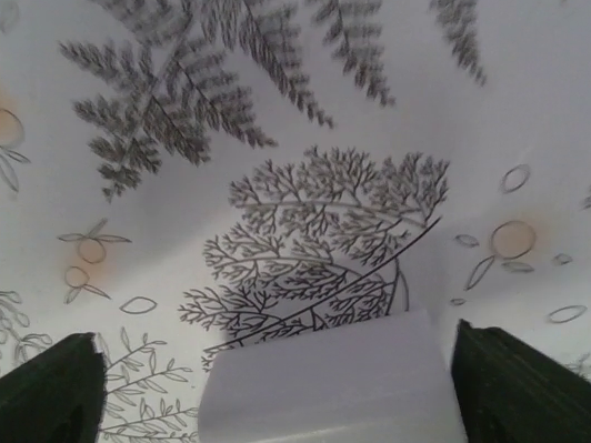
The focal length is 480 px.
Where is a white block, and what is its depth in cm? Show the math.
Position in the image: (328, 385)
Edge pixels: (208, 380), (451, 380)
Apparent size = 451 - 208 = 243 px
True size ~ 5.0 cm
Distance = focal length * true size / apparent size = 480 * 5.0 / 243 = 9.9 cm
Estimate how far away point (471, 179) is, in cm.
9.9
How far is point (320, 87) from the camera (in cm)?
9.6
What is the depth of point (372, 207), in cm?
10.3
